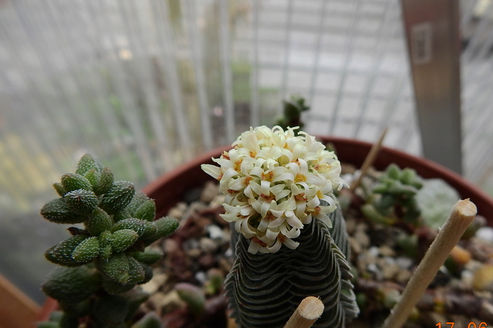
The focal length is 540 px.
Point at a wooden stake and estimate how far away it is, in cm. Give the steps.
Location: (369, 159)
Endpoints: (352, 191), (387, 127)
Span in the image = sqrt((387 - 352)^2 + (191 - 127)^2) = 73 px
Physical span: about 2.1 cm
Distance from the camera = focal length * physical span / span in the image = 540 * 2.1 / 73 = 15.5 cm
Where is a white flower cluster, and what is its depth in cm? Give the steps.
Location: (277, 185)
Endpoints: (221, 216), (335, 155)
Span in the image = sqrt((335 - 221)^2 + (216 - 155)^2) = 129 px
Physical span: about 2.4 cm
Distance from the camera = focal length * physical span / span in the image = 540 * 2.4 / 129 = 10.0 cm
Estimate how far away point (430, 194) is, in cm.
17.7
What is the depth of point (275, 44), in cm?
20.7
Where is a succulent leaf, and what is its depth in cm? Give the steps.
Location: (71, 283)
Endpoints: (42, 287), (99, 280)
Span in the image = sqrt((99 - 42)^2 + (287 - 280)^2) = 57 px
Physical span: about 1.2 cm
Distance from the camera = focal length * physical span / span in the image = 540 * 1.2 / 57 = 11.4 cm
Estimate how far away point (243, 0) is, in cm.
18.9
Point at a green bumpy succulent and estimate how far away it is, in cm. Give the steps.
Location: (105, 225)
Endpoints: (68, 174), (145, 282)
Span in the image = sqrt((145 - 68)^2 + (282 - 174)^2) = 133 px
Physical span: about 2.6 cm
Distance from the camera = focal length * physical span / span in the image = 540 * 2.6 / 133 = 10.6 cm
